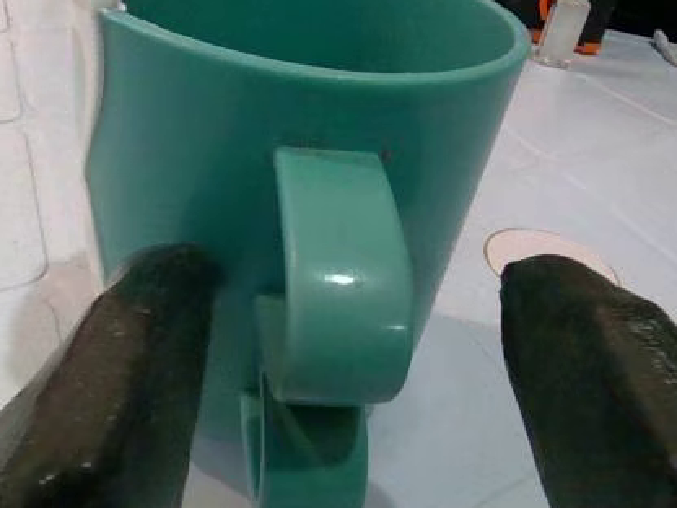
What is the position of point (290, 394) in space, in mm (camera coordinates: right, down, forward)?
(-6, 17, 80)

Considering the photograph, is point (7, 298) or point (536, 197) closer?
point (7, 298)

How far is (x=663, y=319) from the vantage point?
7.6cm

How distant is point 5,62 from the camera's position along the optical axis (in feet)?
0.971

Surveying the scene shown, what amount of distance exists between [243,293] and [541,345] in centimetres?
4.5

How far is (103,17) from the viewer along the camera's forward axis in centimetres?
9.1

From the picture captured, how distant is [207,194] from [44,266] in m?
0.114

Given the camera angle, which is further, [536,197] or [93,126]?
[536,197]

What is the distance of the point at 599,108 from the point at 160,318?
34.7 centimetres

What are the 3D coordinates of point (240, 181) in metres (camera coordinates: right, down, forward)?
(-0.014, -0.010, 0.091)

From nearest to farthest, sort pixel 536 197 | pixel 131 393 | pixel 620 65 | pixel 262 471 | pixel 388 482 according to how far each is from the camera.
pixel 131 393 < pixel 262 471 < pixel 388 482 < pixel 536 197 < pixel 620 65

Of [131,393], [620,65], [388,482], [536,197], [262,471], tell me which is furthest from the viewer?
[620,65]

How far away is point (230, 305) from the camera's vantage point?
0.346 ft

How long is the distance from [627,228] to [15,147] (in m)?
0.234

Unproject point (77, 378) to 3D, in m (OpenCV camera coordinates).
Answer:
(-0.025, 0.012, 0.063)

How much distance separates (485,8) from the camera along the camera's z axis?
5.42 inches

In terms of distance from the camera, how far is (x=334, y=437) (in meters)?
0.092

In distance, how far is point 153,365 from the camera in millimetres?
69

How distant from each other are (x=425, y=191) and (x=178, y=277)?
0.039 m

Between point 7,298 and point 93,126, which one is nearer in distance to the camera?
point 93,126

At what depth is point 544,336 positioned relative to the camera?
0.086 metres

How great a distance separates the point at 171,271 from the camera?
0.297 feet
